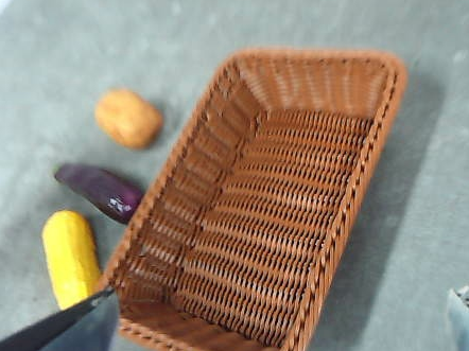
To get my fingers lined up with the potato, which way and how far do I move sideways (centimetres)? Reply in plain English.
18.1 cm to the left to line up with the potato.
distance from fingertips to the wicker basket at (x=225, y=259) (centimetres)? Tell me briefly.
Around 30.0 cm, I'd say.
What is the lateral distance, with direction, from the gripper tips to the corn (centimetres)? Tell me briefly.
22.6 cm to the left, roughly.
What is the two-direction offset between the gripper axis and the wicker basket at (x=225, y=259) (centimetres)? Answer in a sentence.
Aligning the claw with the wicker basket at (x=225, y=259) in the gripper's own frame takes 6.0 cm to the left and 12.4 cm down.
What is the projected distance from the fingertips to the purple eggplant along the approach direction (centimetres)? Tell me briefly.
Looks like 33.8 cm.
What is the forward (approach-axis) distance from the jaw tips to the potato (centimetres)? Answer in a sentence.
It's 40.2 cm.
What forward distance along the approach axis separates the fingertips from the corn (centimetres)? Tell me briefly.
Close to 32.6 cm.
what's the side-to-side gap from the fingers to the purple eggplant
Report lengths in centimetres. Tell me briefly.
Just about 17.6 cm to the left.
